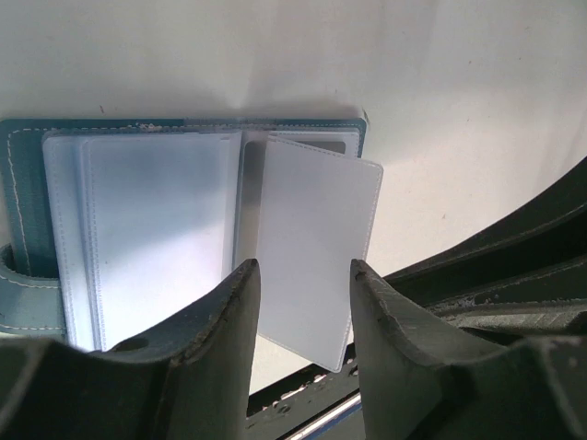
Swinging the camera to the left, is the wallet lost from view earlier or later than the middle of the current shot? Later
Which half of the photo, left or right, would you crop off to keep the wallet? Right
